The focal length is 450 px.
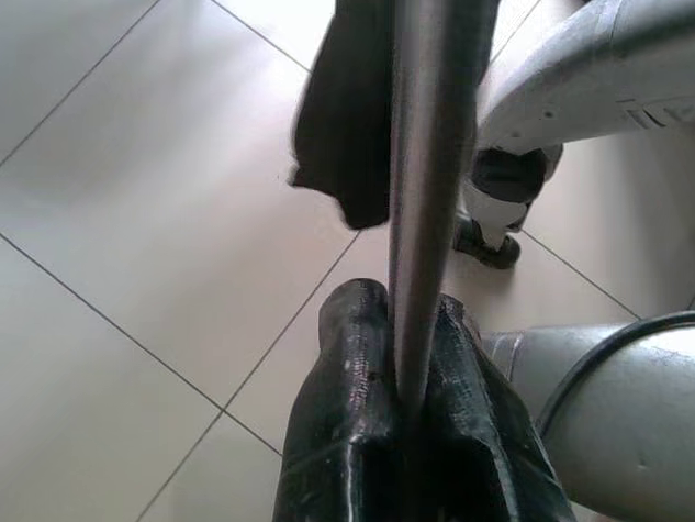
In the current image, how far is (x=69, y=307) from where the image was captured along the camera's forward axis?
732mm

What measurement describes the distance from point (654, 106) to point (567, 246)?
61.5cm

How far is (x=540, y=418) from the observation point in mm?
204

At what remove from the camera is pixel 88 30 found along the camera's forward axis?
825mm

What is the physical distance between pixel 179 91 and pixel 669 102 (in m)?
0.788

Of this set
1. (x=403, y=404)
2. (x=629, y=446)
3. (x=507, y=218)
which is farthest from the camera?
(x=507, y=218)

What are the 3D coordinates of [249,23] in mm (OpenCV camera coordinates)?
(-187, -453, 842)

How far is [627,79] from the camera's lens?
0.855 feet

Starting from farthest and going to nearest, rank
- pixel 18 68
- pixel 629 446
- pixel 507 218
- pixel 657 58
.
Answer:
pixel 18 68
pixel 507 218
pixel 657 58
pixel 629 446

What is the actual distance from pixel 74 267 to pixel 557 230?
874 mm

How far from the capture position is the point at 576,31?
0.280 metres

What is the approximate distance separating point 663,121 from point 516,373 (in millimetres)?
191

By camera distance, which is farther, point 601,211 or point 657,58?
point 601,211

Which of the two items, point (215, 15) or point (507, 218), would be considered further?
point (215, 15)

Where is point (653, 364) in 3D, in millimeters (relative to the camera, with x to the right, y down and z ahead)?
(126, 43, 179)

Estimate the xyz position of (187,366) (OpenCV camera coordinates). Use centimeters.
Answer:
(-26.8, 17.7, 73.6)

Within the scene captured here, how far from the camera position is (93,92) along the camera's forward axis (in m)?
0.814

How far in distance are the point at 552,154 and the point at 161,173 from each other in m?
0.663

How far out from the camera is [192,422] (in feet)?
2.378

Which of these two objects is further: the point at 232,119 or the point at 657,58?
the point at 232,119

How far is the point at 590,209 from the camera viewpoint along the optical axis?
2.791ft

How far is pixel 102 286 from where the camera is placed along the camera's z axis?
0.747 meters

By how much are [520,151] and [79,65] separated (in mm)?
816
